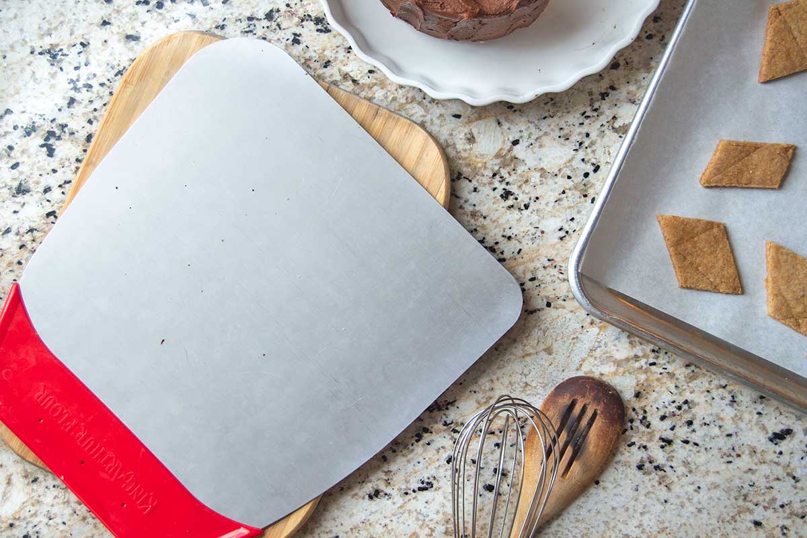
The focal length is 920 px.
### Quick check: width of the stainless steel spatula blade located at (x=263, y=286)?
0.255 meters

